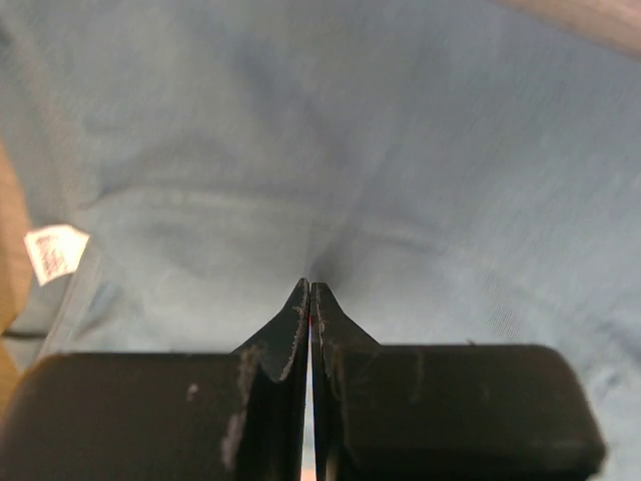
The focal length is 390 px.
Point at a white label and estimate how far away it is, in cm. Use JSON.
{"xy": [54, 246], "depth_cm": 16.7}
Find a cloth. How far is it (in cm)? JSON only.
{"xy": [428, 157], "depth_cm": 13.2}
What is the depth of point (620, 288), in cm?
14.8
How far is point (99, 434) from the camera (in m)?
0.03
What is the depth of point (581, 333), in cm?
16.0
